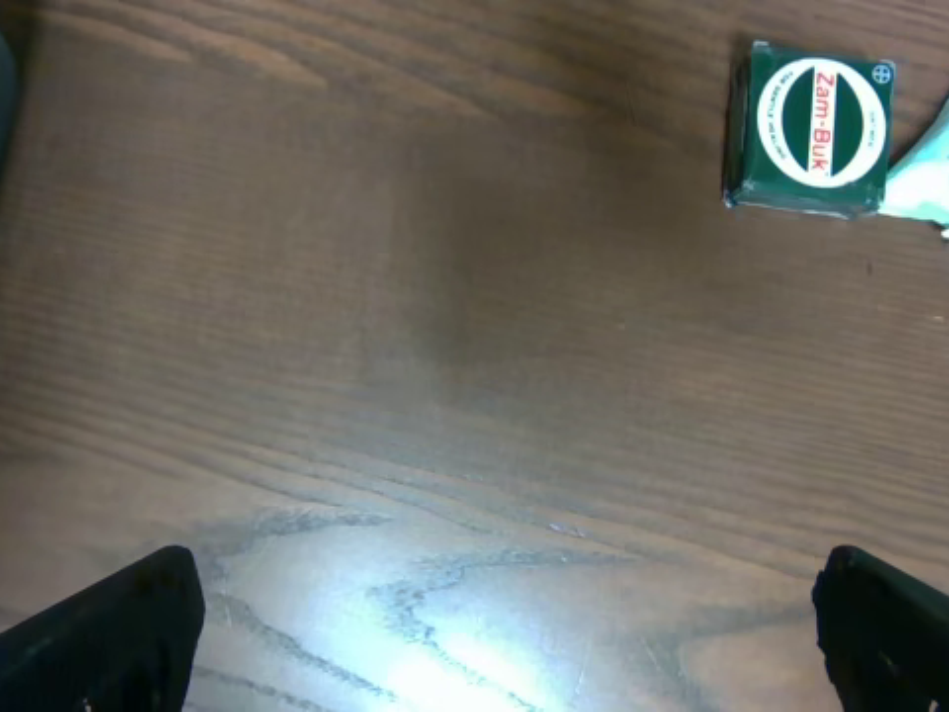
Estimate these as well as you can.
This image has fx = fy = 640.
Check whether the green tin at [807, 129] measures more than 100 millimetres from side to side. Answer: No
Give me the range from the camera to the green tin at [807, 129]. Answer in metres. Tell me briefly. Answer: The camera sees the green tin at [807, 129] at a depth of 0.265 metres.
